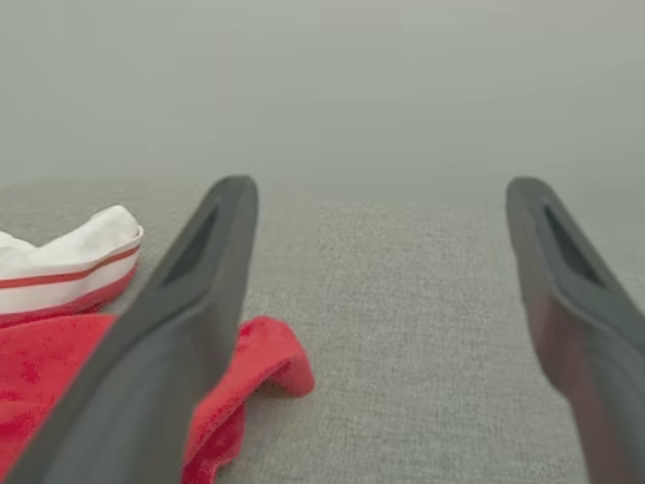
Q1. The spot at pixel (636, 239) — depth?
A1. 38.5 cm from the camera.

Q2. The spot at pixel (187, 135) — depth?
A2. 75.8 cm from the camera.

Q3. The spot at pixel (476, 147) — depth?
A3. 68.0 cm from the camera.

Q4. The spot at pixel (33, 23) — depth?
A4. 72.3 cm from the camera.

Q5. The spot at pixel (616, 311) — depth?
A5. 7.6 cm from the camera.

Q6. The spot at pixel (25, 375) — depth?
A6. 26.5 cm from the camera.

